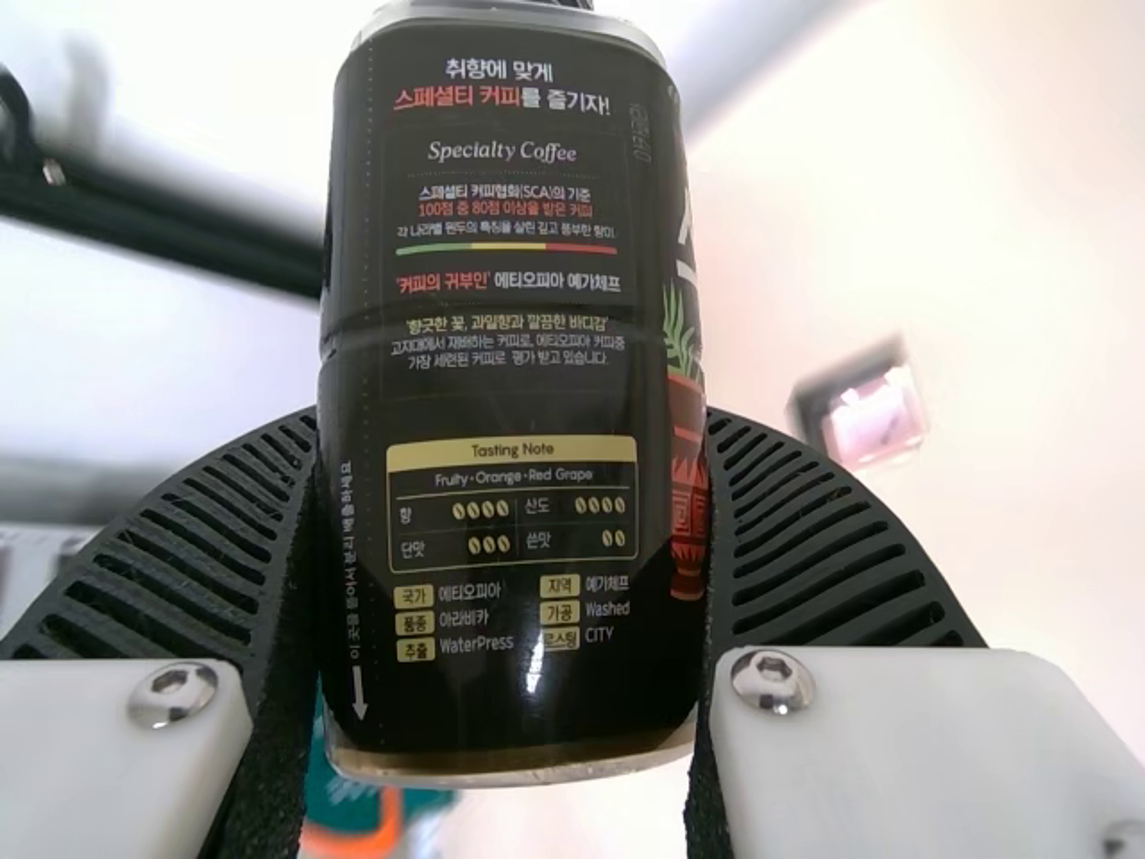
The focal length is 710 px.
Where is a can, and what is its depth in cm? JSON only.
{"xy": [514, 469], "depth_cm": 8.6}
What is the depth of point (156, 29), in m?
0.415
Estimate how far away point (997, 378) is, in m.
0.300
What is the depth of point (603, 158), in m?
0.095
